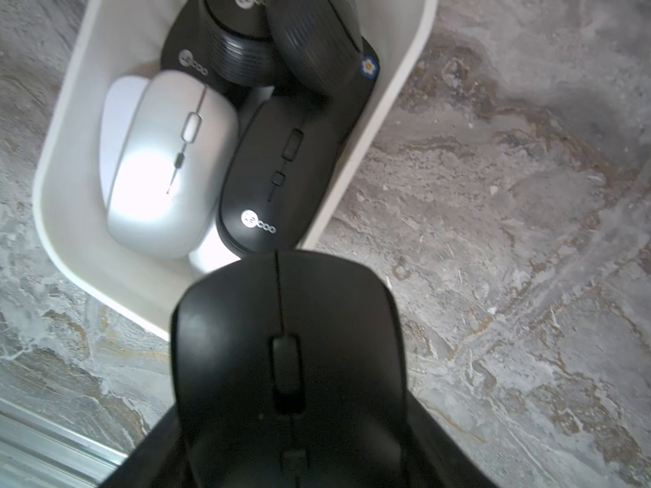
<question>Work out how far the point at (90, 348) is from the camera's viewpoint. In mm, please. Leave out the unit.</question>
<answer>231</answer>
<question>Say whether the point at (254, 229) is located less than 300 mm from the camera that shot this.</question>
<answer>Yes.</answer>
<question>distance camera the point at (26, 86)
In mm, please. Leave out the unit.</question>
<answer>196</answer>
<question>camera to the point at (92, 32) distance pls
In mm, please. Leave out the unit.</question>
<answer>135</answer>
